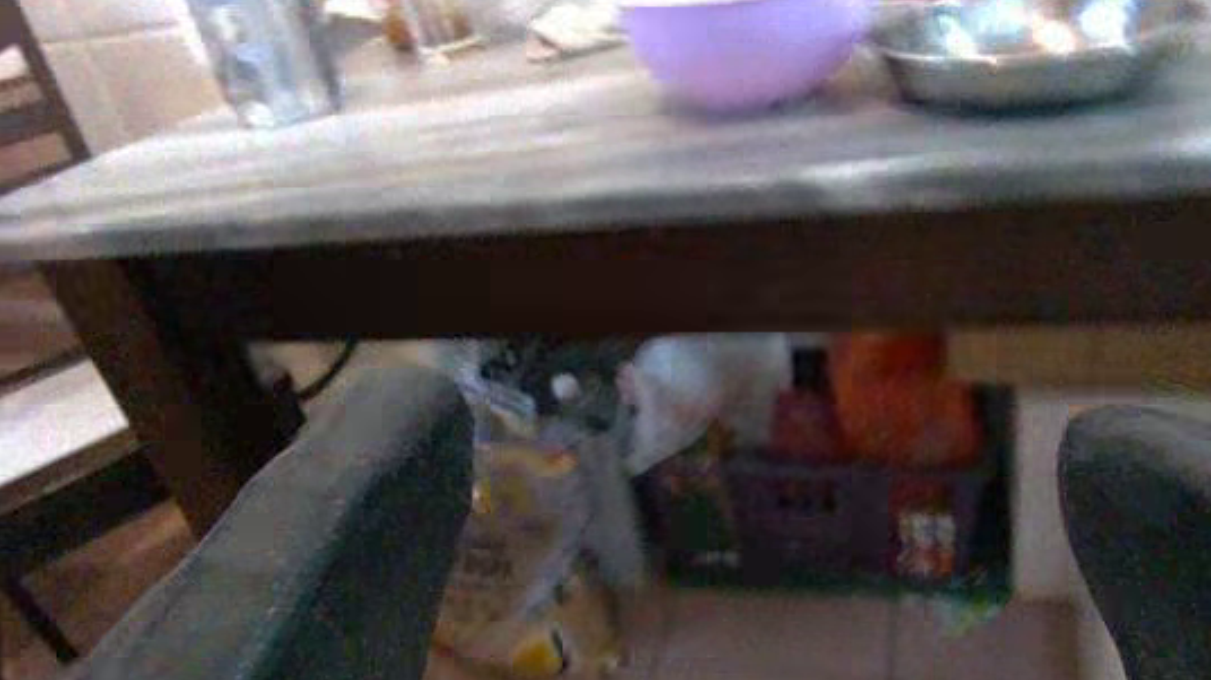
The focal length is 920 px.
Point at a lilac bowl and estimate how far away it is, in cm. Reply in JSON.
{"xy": [751, 16], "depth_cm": 41.8}
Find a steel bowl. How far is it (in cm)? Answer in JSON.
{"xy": [1029, 35], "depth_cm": 47.2}
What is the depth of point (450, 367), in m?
1.050
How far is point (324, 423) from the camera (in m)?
0.082
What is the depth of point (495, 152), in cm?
48.2
